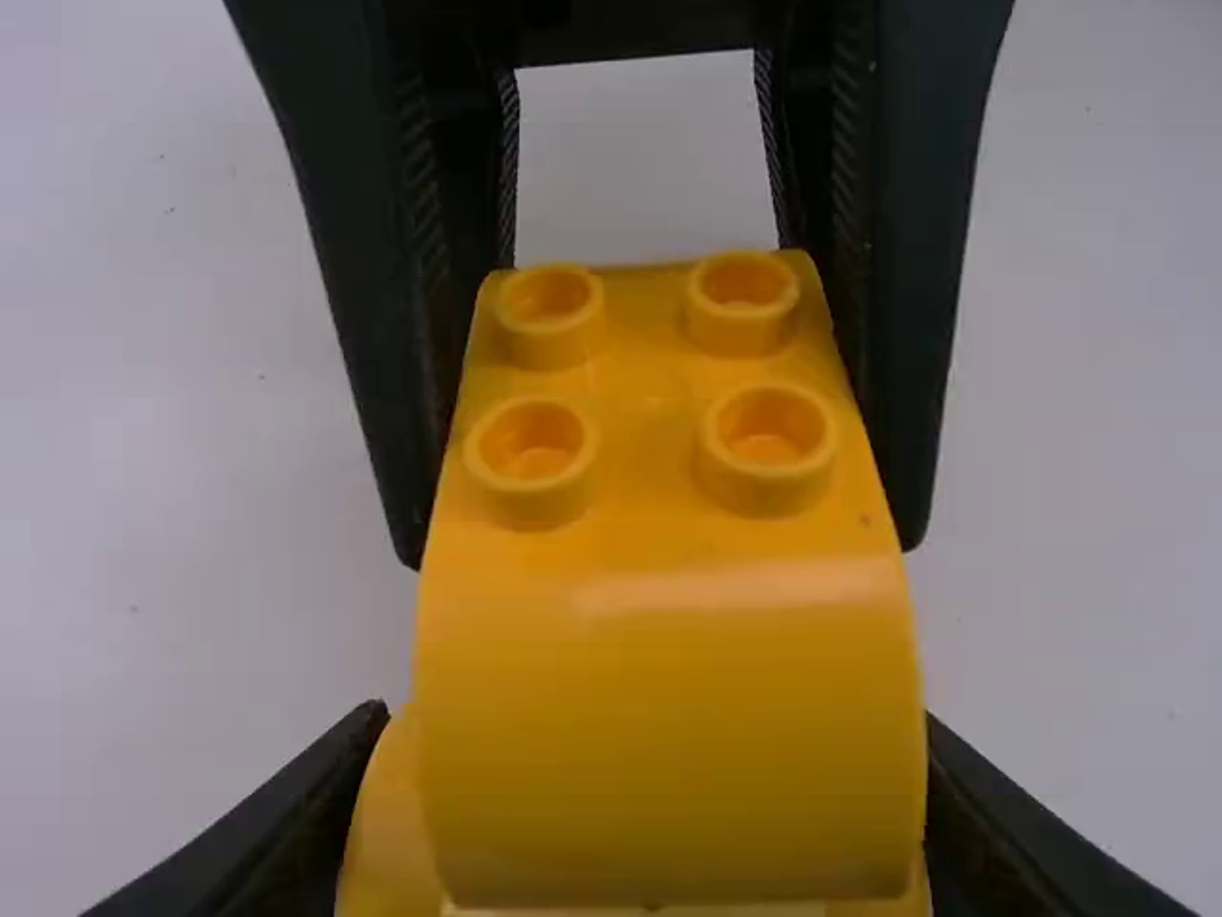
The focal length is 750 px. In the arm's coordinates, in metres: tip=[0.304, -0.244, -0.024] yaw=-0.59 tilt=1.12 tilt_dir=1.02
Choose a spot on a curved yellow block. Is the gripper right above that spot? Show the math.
Curved yellow block: pixel (669, 736)
Going straight down, the gripper lands at: (631, 736)
Offset right in the image ~ 0.007 m
Offset up in the image ~ -0.016 m
Image right, in the arm's axes = (cos(yaw), sin(yaw)) = (cos(-0.59), sin(-0.59)) = (0.831, -0.556)
Image up, in the arm's axes = (-sin(yaw), cos(yaw)) = (0.556, 0.831)
Move = offset right * image right + offset up * image up = 0.007 * (0.831, -0.556) + (-0.016) * (0.556, 0.831) = (-0.003, -0.017) m
Target = tip + move = (0.304, -0.244) + (-0.003, -0.017) = (0.301, -0.261) m
Length of the move = sqrt((-0.003)**2 + (-0.017)**2) = 0.017 m
Lined up (within 0.02 m)? 0.017 < 0.02, so yes
